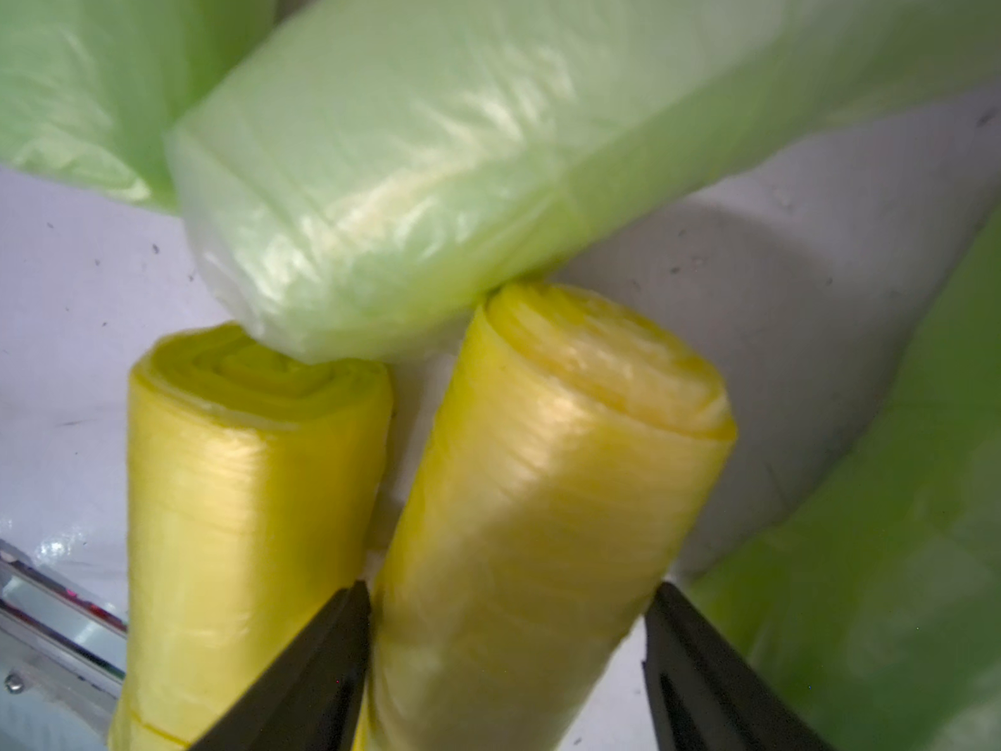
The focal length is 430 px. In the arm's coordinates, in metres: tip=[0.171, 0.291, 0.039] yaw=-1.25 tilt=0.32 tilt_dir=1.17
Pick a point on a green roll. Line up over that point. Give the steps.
Green roll: at (427, 192)
Where the gripper would land: (503, 609)
Gap right in the picture ≈ -0.005 m
Gap up in the picture ≈ 0.078 m
Picture right, in the arm's axes = (cos(yaw), sin(yaw)) = (cos(-1.25), sin(-1.25)) = (0.315, -0.949)
Picture up, in the arm's axes = (-sin(yaw), cos(yaw)) = (0.949, 0.315)
Move = gap right × picture right + gap up × picture up = -0.005 × (0.315, -0.949) + 0.078 × (0.949, 0.315) = (0.072, 0.029) m
Goal = tip + move = (0.171, 0.291) + (0.072, 0.029) = (0.243, 0.320) m
Distance to move = √(0.072² + 0.029²) = 0.078 m
Lined up before moving (within 0.02 m)? 0.078 ≥ 0.02, so no
